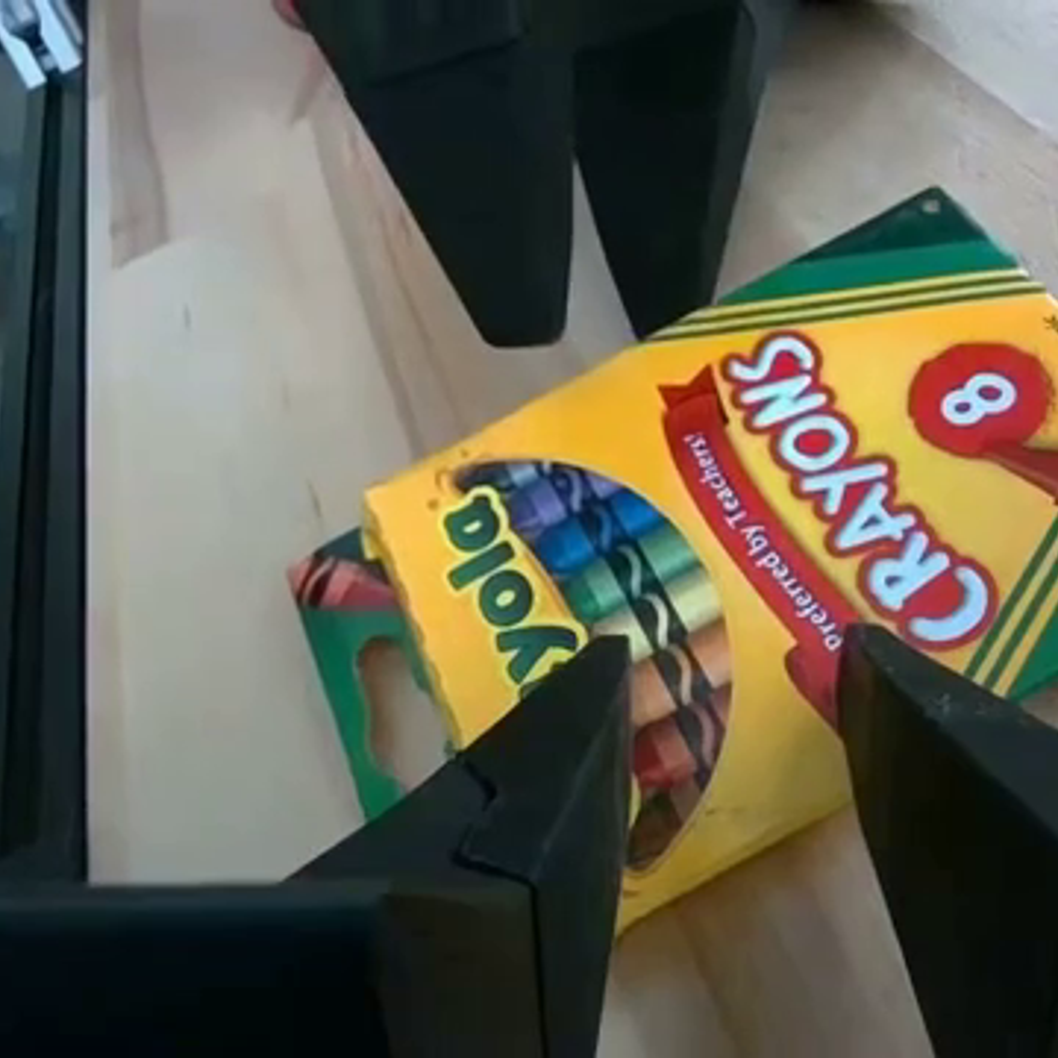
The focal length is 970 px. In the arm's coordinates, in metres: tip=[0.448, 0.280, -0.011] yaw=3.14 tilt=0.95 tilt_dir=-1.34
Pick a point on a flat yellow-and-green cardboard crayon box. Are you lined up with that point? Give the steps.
Flat yellow-and-green cardboard crayon box: at (847, 504)
Where the gripper would land if it went straight down: (760, 694)
Offset right in the picture: about 0.012 m
Offset up in the picture: about 0.024 m
Picture right, in the arm's axes = (cos(yaw), sin(yaw)) = (cos(3.14), sin(3.14)) = (-1.000, 0.002)
Picture up, in the arm's axes = (-sin(yaw), cos(yaw)) = (-0.002, -1.000)
Move = offset right * picture right + offset up * picture up = 0.012 * (-1.000, 0.002) + 0.024 * (-0.002, -1.000) = (-0.012, -0.024) m
Target = tip + move = (0.448, 0.280) + (-0.012, -0.024) = (0.436, 0.256) m
Distance to move = sqrt((-0.012)^2 + (-0.024)^2) = 0.027 m
Lined up (within 0.02 m)? 0.027 >= 0.02, so no
